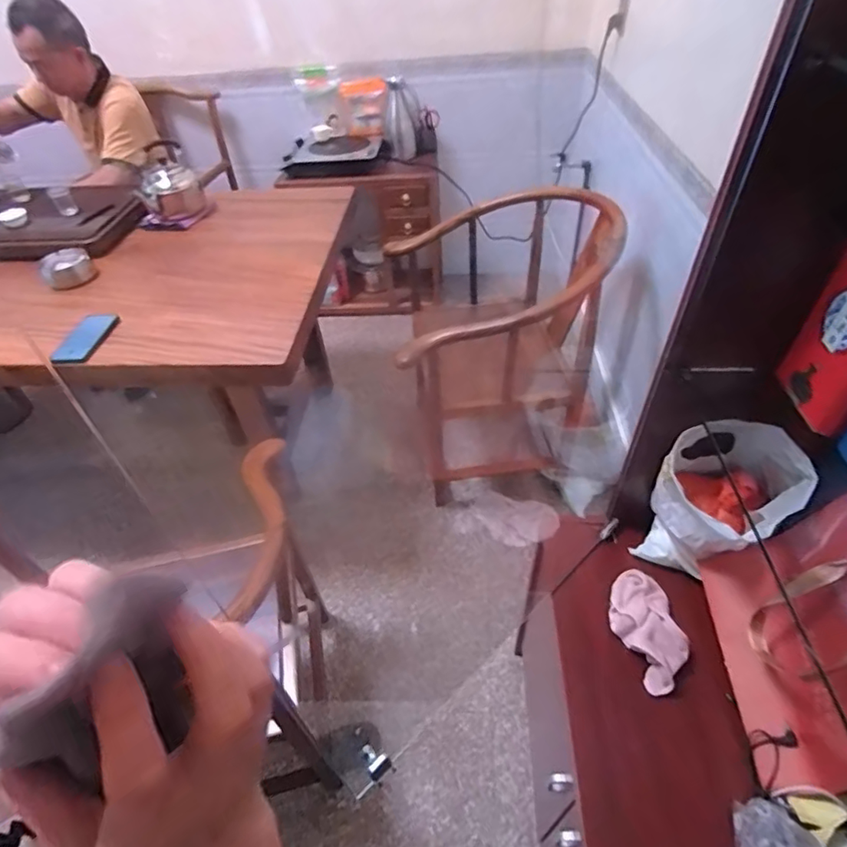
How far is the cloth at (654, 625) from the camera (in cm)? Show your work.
Endpoints: (614, 581), (675, 686)
Physical size ≈ 17.5 cm
Size in pixels = √((675 − 614)² + (686 − 581)²) = 121 px
Focal length ≈ 520 px
Distance from the camera = focal length × physical size / size in pixels = 520 × 17.5 / 121 = 75.2 cm
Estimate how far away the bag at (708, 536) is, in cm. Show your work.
Endpoints: (759, 422), (700, 578)
Physical size ≈ 23.7 cm
Size in pixels = √((759 − 700)² + (578 − 422)²) = 167 px
Distance from the camera = focal length × physical size / size in pixels = 520 × 23.7 / 167 = 73.8 cm
